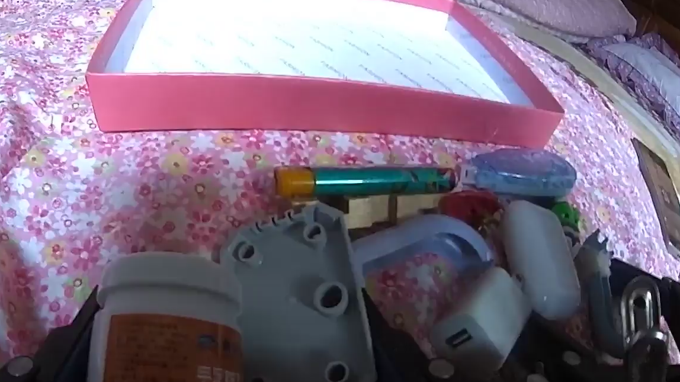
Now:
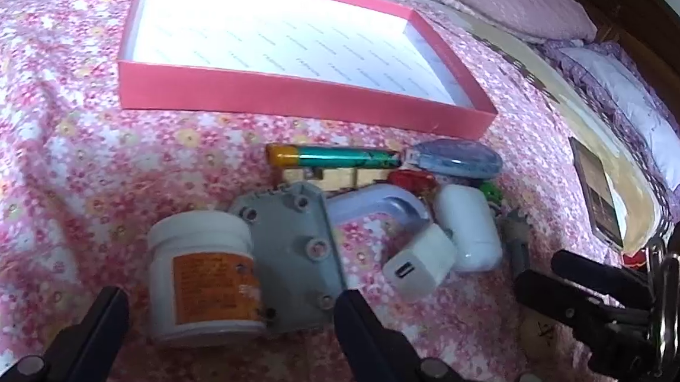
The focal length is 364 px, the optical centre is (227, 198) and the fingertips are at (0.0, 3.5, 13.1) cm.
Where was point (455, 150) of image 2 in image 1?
[521, 161]
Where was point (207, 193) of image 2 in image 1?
[191, 236]
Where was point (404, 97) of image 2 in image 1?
[454, 96]
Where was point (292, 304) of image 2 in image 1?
[290, 376]
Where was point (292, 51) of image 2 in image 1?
[316, 53]
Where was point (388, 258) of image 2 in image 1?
[437, 319]
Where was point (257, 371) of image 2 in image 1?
out of view
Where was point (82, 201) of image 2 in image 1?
[40, 245]
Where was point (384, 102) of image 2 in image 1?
[430, 104]
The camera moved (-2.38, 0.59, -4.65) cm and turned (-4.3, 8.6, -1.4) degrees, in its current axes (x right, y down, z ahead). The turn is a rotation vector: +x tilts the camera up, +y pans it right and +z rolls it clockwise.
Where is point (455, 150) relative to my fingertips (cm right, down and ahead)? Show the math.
In image 1: (521, 161)
Lens distortion: too large to triangulate
Estimated depth ≈ 21.3 cm
Right of the camera ≈ 15.7 cm
Down from the camera ≈ -3.3 cm
From the fingertips = (right, down, depth) − fingertips = (15.7, -3.3, 21.3) − (0.0, 3.5, 13.1) = (15.7, -6.8, 8.2) cm
Is that point where the fingertips would close? no
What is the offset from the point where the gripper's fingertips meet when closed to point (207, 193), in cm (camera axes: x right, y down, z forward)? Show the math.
In image 1: (191, 236)
Lens distortion: small
Corrected for the turn = (191, 236) rotated by (4.3, -8.6, 1.4) degrees = (134, 208)
Disparity in x = 134 − 207 = -73 px
Pixels from centre = 134 − 227 = -93 px
Depth = (focal length × move right − pixels from centre × move ahead) ÷ disparity = (364 × (-2.38) − (-93) × (-4.65)) ÷ (-73) = (-866.32 − 432.45) ÷ (-73) = -1298.77 ÷ (-73) = 17.8 cm
Right of the camera = (x − centre x) × depth ÷ focal length = (207 − 227) × 17.8 ÷ 364 = -1.0 cm
Down from the camera = (y − centre y) × depth ÷ focal length = (193 − 198) × 17.8 ÷ 364 = -0.2 cm
From the fingertips = (right, down, depth) − fingertips = (-1.0, -0.2, 17.8) − (0.0, 3.5, 13.1) = (-1.0, -3.7, 4.7) cm
Is that point where the fingertips would close? no
